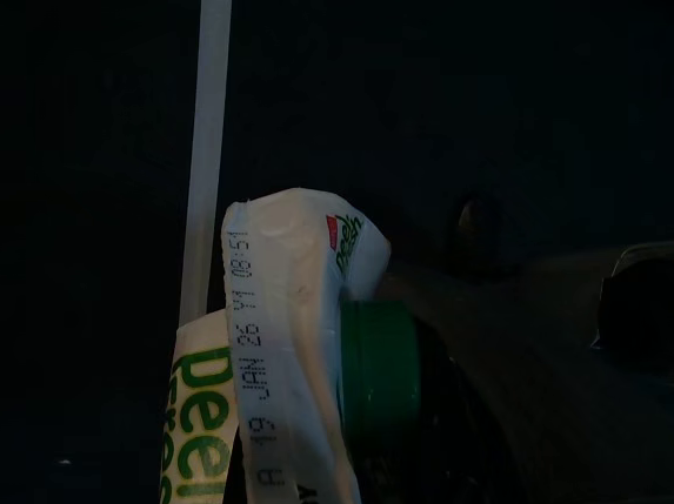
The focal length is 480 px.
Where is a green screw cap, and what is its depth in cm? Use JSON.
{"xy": [378, 331], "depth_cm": 7.6}
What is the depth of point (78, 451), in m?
0.552
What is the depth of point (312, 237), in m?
0.081
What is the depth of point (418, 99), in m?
0.591
